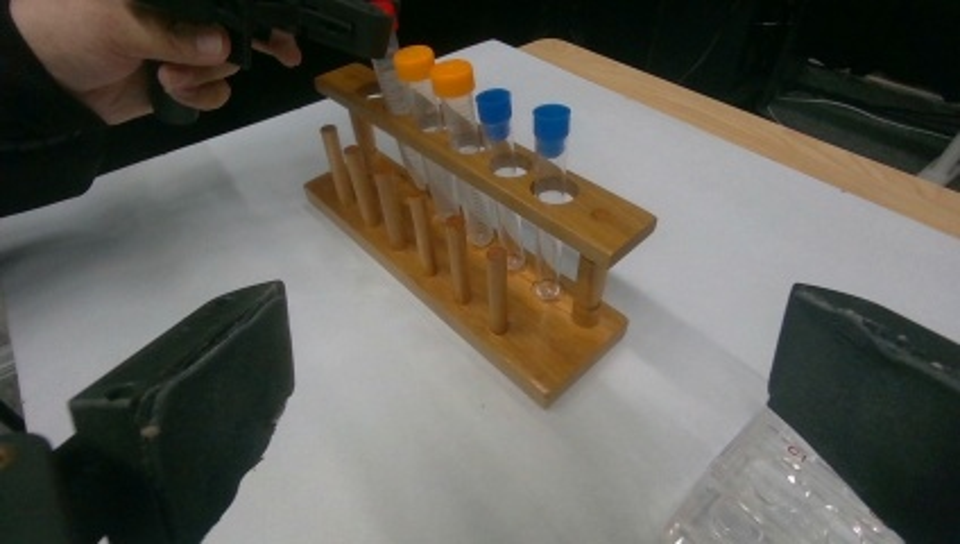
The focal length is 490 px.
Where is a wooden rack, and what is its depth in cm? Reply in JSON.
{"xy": [542, 338], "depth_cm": 25.9}
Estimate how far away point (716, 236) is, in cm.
33.2
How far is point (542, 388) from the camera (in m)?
0.238
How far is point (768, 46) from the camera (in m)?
1.415
